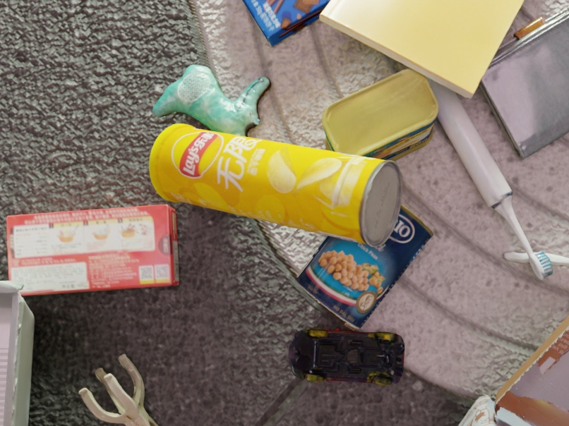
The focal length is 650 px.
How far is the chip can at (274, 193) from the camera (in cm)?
54.4
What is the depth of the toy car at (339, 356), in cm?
59.5
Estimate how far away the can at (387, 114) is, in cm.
57.7
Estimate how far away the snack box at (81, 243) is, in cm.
60.5
